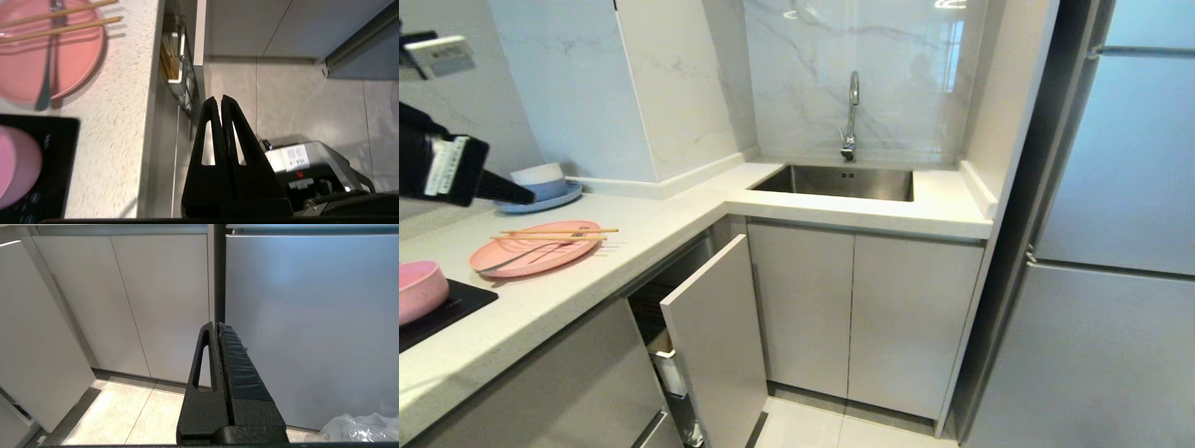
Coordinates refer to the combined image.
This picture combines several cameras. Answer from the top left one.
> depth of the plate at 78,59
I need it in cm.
33.8
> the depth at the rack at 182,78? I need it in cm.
65.0
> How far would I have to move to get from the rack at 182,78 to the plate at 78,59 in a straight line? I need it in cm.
34.7
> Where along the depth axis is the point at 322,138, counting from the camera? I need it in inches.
43.6
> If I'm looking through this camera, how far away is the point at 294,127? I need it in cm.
113.1
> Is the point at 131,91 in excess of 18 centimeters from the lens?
Yes.
